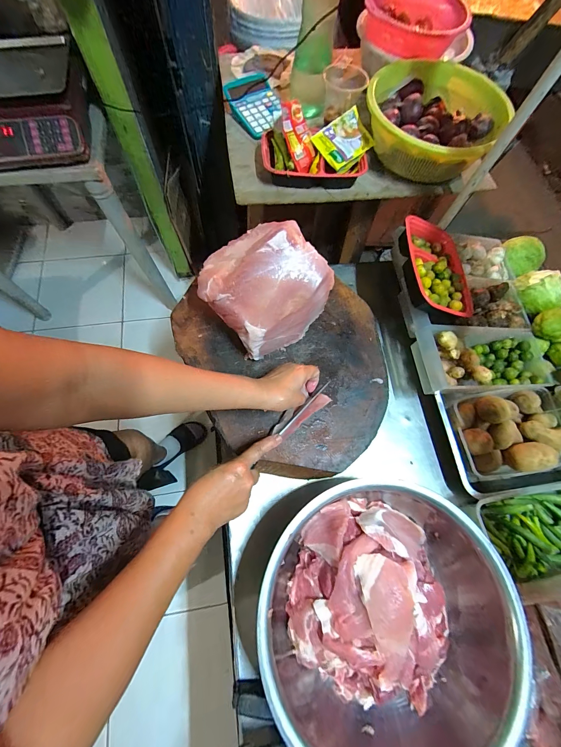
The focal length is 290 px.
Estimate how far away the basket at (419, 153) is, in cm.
64.9
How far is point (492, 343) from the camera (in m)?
0.584
